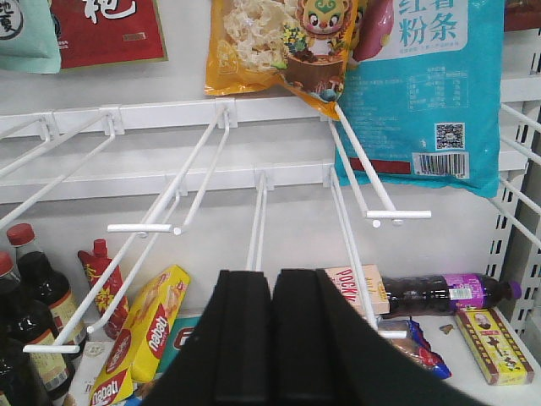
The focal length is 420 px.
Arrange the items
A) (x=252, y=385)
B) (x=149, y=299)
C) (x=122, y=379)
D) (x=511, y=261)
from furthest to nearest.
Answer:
(x=511, y=261)
(x=149, y=299)
(x=122, y=379)
(x=252, y=385)

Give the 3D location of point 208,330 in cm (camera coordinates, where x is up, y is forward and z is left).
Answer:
(-3.0, 9.0, 1.4)

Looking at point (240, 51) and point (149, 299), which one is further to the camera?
point (149, 299)

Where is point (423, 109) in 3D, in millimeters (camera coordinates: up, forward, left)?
(87, 441, -158)

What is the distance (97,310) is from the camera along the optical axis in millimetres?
683

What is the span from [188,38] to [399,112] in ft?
0.887

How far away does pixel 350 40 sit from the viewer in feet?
1.424

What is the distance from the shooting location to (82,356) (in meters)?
0.631

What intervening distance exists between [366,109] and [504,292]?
418mm

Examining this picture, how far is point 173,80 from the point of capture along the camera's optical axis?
1.764ft

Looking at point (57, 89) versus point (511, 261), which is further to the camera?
point (511, 261)

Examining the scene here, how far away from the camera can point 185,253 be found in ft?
2.221

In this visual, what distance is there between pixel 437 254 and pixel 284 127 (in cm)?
34.0

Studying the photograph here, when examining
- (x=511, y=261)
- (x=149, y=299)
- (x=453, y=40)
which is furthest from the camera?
(x=511, y=261)

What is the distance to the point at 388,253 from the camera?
68.4 centimetres

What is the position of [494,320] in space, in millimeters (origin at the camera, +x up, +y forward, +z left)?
(-197, 642, -339)

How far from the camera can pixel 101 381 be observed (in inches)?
21.29

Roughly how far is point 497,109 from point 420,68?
0.085m

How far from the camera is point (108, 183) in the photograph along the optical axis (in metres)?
0.582

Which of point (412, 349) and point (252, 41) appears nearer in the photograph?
point (252, 41)

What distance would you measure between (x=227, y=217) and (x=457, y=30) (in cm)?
40.0

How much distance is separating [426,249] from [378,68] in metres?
0.359

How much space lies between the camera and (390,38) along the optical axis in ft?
1.384
